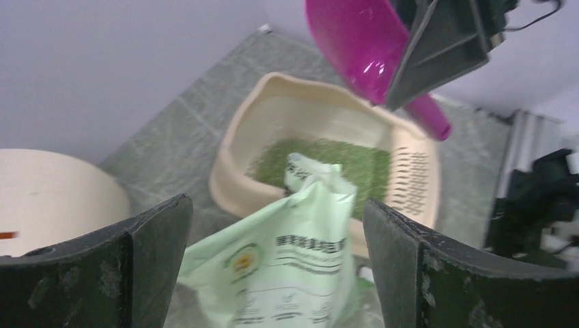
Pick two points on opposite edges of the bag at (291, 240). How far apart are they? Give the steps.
Actual span ≈ 14.2 cm
Endpoints: (201, 240), (349, 240)
Apparent span = 349 - 201 = 148 px
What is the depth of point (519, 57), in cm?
60.8
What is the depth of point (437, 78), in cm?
22.8
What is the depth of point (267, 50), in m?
0.803
